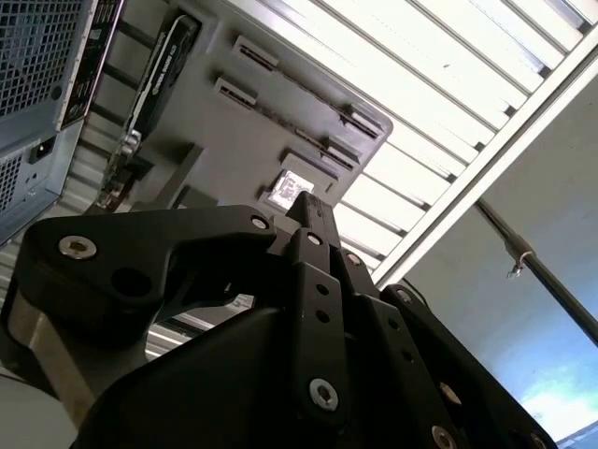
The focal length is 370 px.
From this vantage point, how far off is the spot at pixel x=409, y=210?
Approx. 39.9 centimetres.
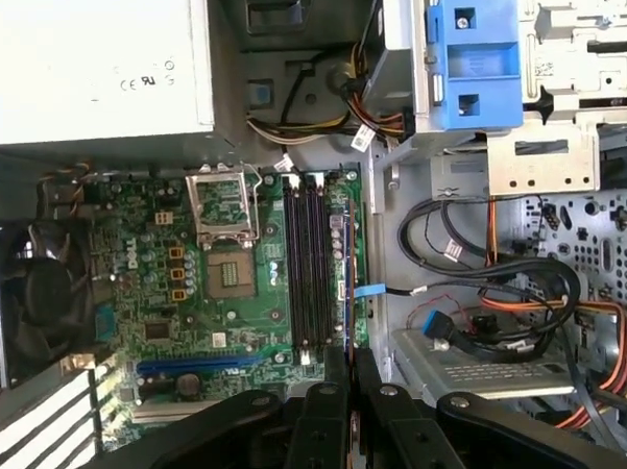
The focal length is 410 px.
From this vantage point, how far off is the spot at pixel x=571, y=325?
Approx. 31.1 centimetres.
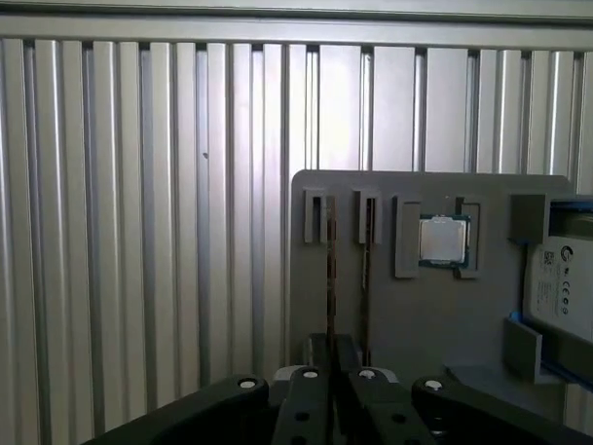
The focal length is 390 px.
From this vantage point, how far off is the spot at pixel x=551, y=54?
Approx. 27.9 centimetres.
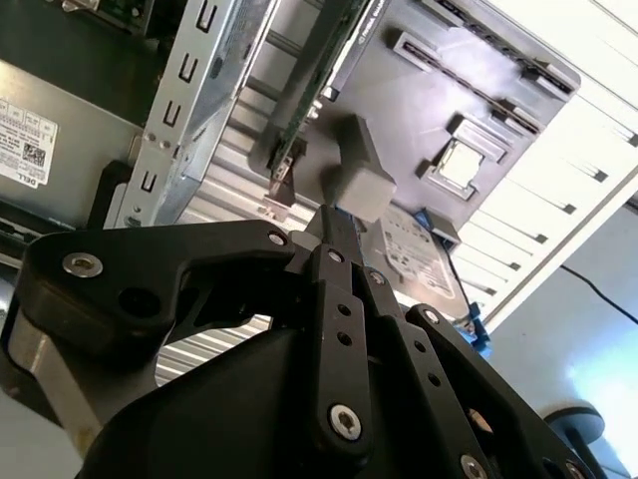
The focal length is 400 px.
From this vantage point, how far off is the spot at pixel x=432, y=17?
Approx. 29.8 centimetres.
